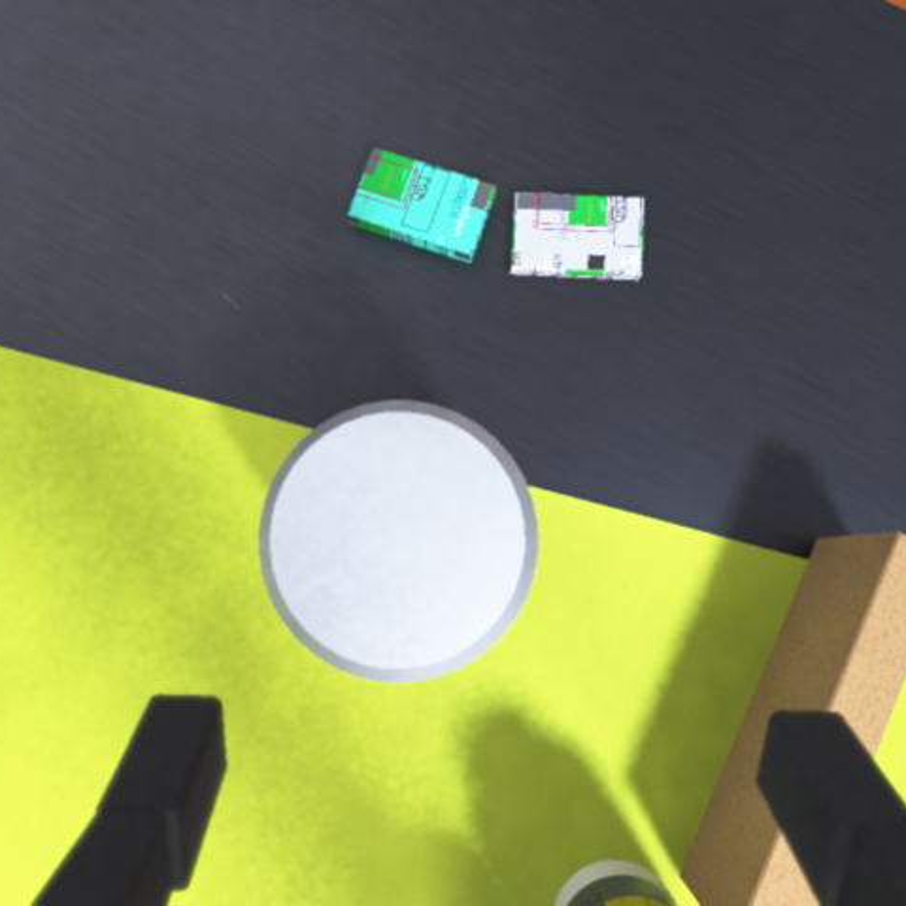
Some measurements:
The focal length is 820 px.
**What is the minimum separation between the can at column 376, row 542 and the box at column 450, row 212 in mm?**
81 millimeters.

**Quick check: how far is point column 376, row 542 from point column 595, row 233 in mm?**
180 millimeters.

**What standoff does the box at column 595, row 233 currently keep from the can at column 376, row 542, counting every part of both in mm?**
80 millimeters.

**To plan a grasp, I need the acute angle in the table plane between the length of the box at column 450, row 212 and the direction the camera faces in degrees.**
67°.

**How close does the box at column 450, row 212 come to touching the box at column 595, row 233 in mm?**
8 millimeters.

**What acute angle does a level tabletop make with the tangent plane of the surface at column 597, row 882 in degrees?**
90°.

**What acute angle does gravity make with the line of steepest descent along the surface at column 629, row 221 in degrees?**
90°.

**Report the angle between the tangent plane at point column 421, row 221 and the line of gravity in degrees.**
90°.

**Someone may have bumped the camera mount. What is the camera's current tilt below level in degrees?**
82°.

